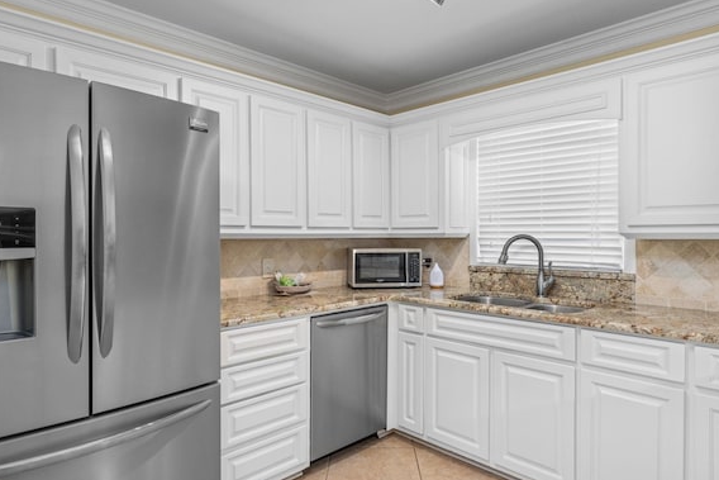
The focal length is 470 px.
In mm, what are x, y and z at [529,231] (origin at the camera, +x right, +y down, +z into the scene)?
(1151, -61, 3190)

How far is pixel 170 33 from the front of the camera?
2.72 meters

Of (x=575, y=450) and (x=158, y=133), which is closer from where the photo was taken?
(x=158, y=133)

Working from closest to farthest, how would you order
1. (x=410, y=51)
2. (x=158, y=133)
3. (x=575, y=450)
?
(x=158, y=133), (x=575, y=450), (x=410, y=51)

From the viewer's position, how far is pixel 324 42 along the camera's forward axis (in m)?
2.93

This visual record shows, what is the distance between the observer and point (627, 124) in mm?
2403

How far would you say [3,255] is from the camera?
135 centimetres

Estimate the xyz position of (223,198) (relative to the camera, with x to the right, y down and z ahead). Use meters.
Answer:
(-0.73, -0.23, 2.54)

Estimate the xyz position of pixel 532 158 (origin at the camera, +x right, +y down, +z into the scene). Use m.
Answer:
(1.16, -0.55, 3.16)

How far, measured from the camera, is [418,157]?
11.1ft

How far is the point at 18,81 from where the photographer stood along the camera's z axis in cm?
138

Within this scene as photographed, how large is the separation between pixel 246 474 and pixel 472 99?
253 centimetres

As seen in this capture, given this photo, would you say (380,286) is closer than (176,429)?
No

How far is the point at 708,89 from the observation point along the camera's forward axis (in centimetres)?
215

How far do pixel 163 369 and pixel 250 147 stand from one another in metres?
1.35

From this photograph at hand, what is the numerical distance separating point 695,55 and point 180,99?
2.48 m

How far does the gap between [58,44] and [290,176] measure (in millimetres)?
1305

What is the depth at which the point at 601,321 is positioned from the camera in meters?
2.18

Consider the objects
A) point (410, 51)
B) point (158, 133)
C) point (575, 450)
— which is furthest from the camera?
point (410, 51)

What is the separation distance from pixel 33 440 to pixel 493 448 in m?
2.14

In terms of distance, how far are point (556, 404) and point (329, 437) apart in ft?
4.10

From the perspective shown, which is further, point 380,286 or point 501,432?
point 380,286

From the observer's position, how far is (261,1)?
7.97 feet
